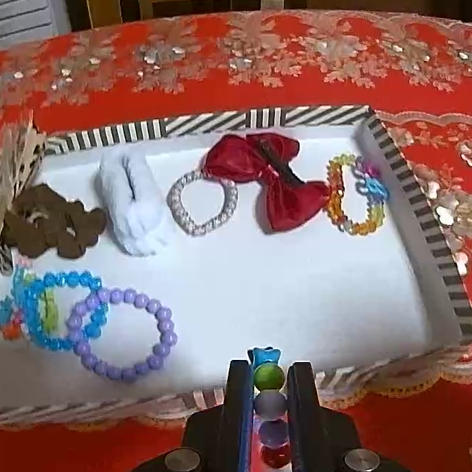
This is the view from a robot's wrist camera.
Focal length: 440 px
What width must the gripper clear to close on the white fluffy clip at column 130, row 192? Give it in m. 0.039 m wide.
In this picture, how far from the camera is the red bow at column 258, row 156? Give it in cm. Depth: 34.6 cm.
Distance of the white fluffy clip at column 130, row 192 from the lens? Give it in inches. I'd estimate 11.2 in.
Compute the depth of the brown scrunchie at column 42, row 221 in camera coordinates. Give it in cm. Roughly 29.9 cm from the viewpoint.
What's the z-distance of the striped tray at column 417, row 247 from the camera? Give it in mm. Its depth is about 315 mm.
